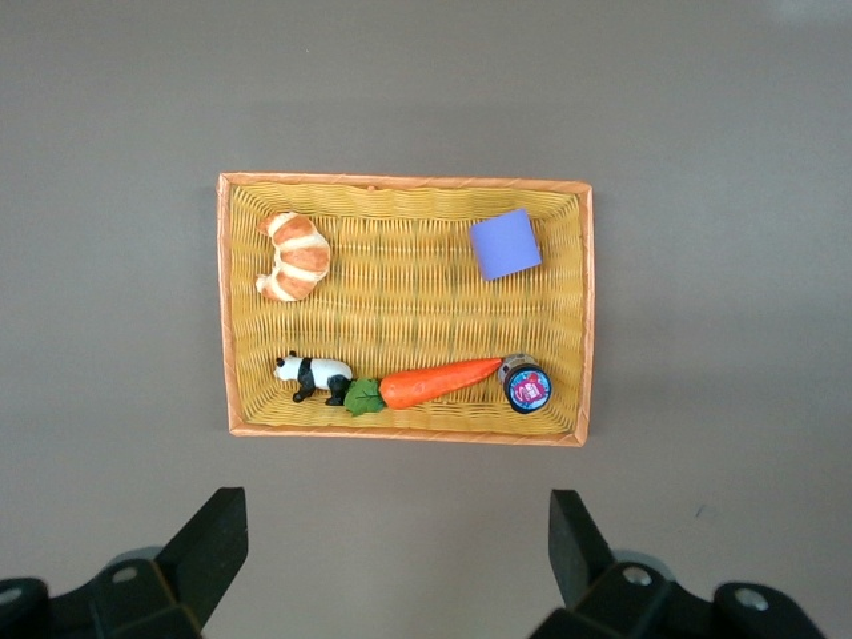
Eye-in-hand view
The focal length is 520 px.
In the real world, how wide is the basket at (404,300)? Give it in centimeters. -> I'd put it at 27.9 cm.
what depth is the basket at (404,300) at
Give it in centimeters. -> It's about 61.1 cm away.
